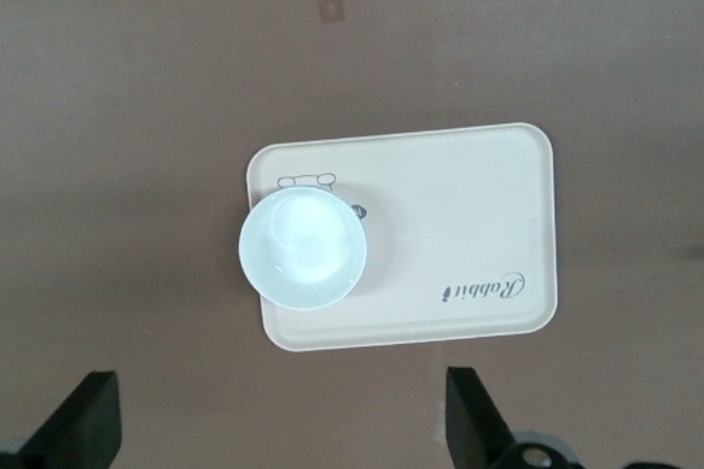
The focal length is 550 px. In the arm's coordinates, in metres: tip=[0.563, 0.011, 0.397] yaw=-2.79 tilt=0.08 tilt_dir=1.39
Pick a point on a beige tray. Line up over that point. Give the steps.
Beige tray: at (487, 193)
Going straight down, the gripper lands at: (326, 171)
Error right in the image ≈ 0.162 m
Error up in the image ≈ -0.025 m
Image right, in the arm's axes = (cos(yaw), sin(yaw)) = (cos(-2.79), sin(-2.79)) = (-0.939, -0.344)
Image up, in the arm's axes = (-sin(yaw), cos(yaw)) = (0.344, -0.939)
Move = error right * image right + error up * image up = 0.162 * (-0.939, -0.344) + (-0.025) * (0.344, -0.939) = (-0.161, -0.032) m
Target = tip + move = (0.563, 0.011) + (-0.161, -0.032) = (0.402, -0.021) m
Length of the move = sqrt((-0.161)^2 + (-0.032)^2) = 0.164 m
Lined up to begin with (within 0.02 m)? 0.164 >= 0.02, so no
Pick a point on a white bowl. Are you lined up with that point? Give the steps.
White bowl: at (302, 248)
Going straight down, the gripper lands at: (326, 171)
Error right in the image ≈ -0.024 m
Error up in the image ≈ -0.075 m
Image right, in the arm's axes = (cos(yaw), sin(yaw)) = (cos(-2.79), sin(-2.79)) = (-0.939, -0.344)
Image up, in the arm's axes = (-sin(yaw), cos(yaw)) = (0.344, -0.939)
Move = error right * image right + error up * image up = -0.024 * (-0.939, -0.344) + (-0.075) * (0.344, -0.939) = (-0.003, 0.079) m
Target = tip + move = (0.563, 0.011) + (-0.003, 0.079) = (0.560, 0.090) m
Length of the move = sqrt((-0.003)^2 + 0.079^2) = 0.079 m
Lined up (within 0.02 m)? 0.079 >= 0.02, so no
